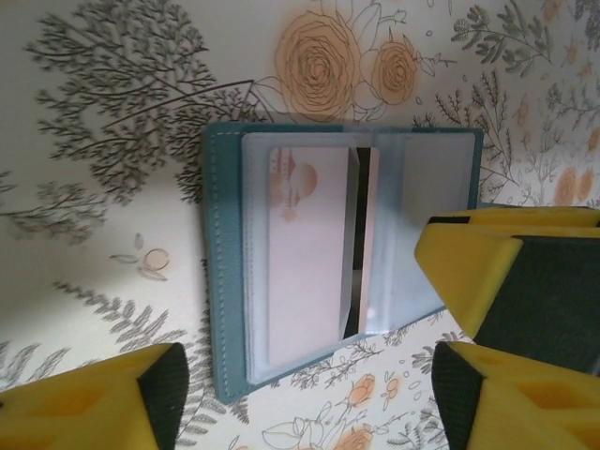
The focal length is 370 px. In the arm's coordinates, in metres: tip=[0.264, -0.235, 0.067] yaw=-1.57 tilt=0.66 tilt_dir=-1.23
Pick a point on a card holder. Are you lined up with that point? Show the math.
Card holder: pixel (317, 211)
Spot straight below the gripper: (233, 298)
Offset right in the picture ≈ 0.036 m
Offset up in the picture ≈ 0.027 m
Picture right, in the arm's axes = (cos(yaw), sin(yaw)) = (cos(-1.57), sin(-1.57)) = (0.001, -1.000)
Picture up, in the arm's axes = (-sin(yaw), cos(yaw)) = (1.000, 0.001)
Move = offset right * picture right + offset up * picture up = 0.036 * (0.001, -1.000) + 0.027 * (1.000, 0.001) = (0.027, -0.036) m
Target = tip + move = (0.264, -0.235) + (0.027, -0.036) = (0.291, -0.271) m
Length of the move = sqrt(0.027^2 + (-0.036)^2) = 0.045 m
Lined up (within 0.02 m)? 0.045 >= 0.02, so no
